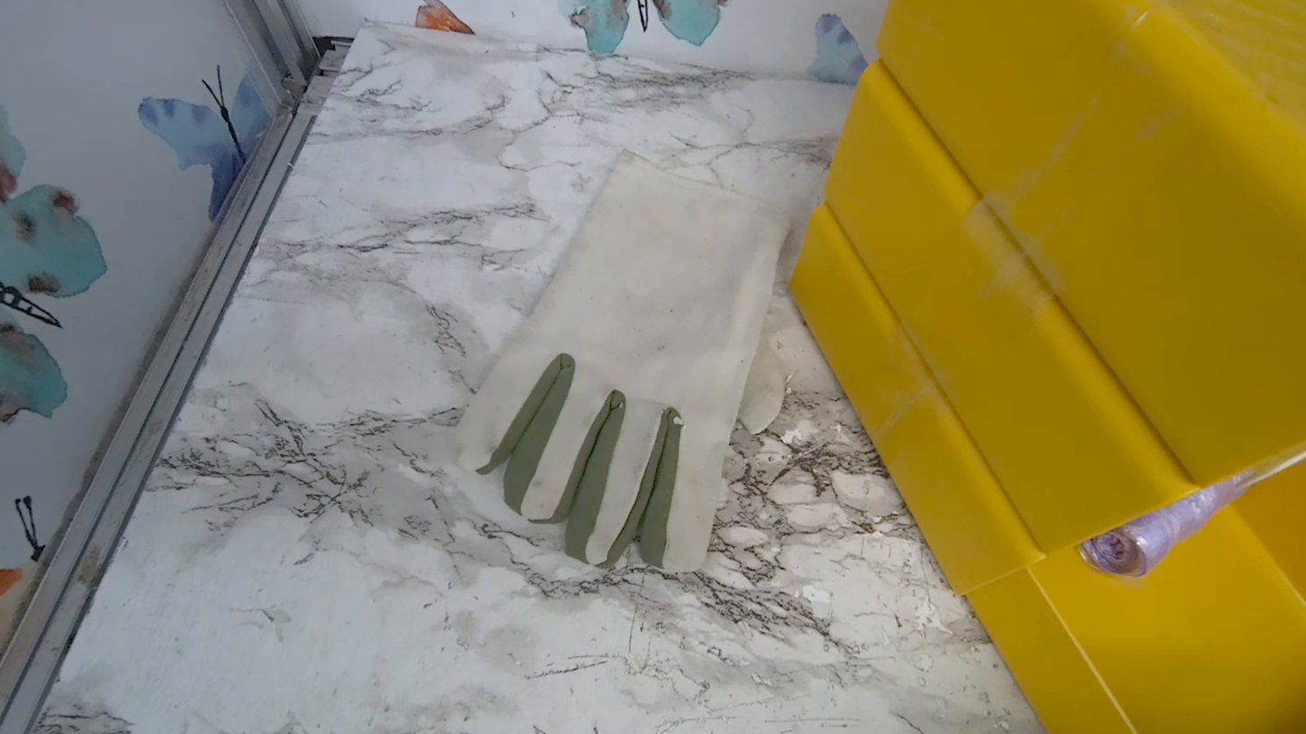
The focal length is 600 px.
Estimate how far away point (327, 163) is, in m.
0.41
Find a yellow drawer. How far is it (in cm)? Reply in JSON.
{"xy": [1081, 462], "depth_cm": 21.2}
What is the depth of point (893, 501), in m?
0.34
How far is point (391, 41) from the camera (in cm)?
46.4
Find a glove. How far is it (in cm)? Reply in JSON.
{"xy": [602, 407], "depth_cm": 33.5}
